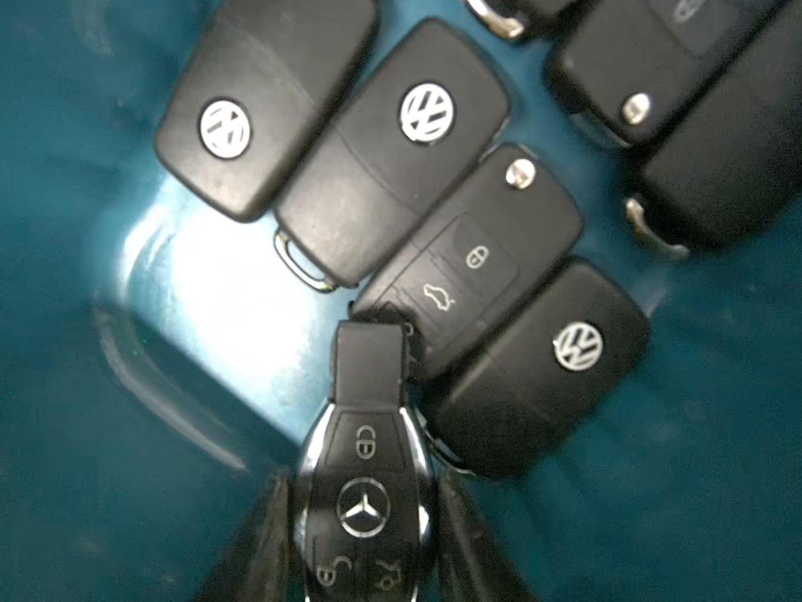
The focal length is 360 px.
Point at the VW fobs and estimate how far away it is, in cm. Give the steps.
Location: (391, 152)
Edge pixels: (342, 111), (444, 196)
Span in pixels = √((444 − 342)² + (196 − 111)²) = 133 px
Physical span ≈ 3.1 cm
Distance from the camera = focal length × physical span / span in pixels = 360 × 3.1 / 133 = 8.4 cm
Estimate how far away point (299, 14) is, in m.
0.081
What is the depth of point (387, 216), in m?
0.090
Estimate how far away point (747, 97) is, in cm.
7.9
